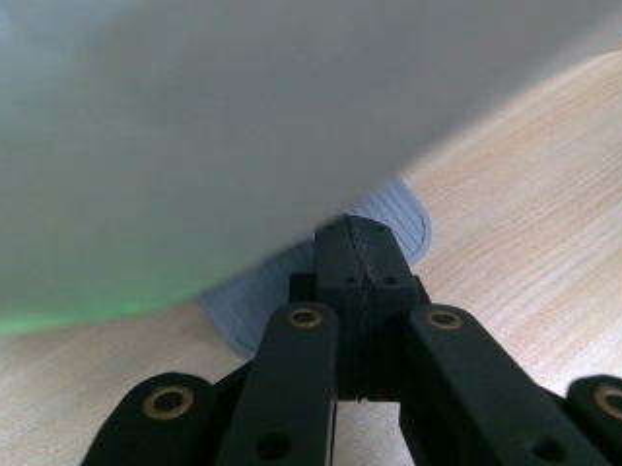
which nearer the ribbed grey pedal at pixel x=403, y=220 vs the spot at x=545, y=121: The ribbed grey pedal at pixel x=403, y=220.
